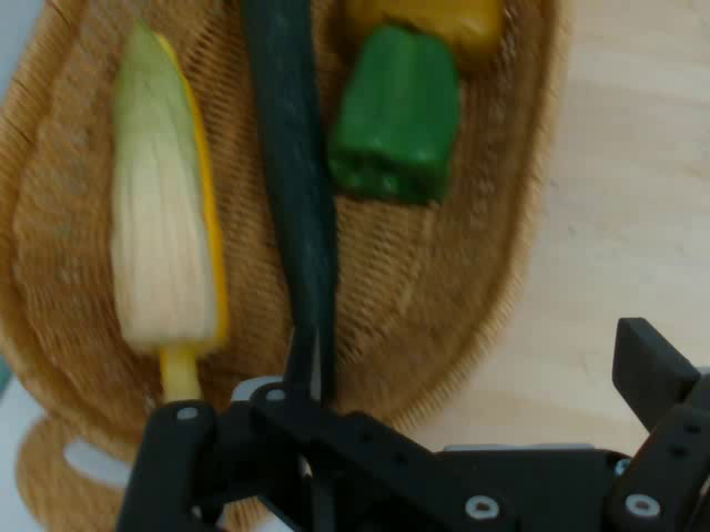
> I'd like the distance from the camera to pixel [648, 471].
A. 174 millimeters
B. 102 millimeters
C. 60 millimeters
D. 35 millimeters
B
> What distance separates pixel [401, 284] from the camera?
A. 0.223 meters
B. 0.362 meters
B
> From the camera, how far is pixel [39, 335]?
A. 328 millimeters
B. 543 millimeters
A
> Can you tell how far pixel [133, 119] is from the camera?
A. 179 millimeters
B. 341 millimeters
B
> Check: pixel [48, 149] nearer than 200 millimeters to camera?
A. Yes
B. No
B
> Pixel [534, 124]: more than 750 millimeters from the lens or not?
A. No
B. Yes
A
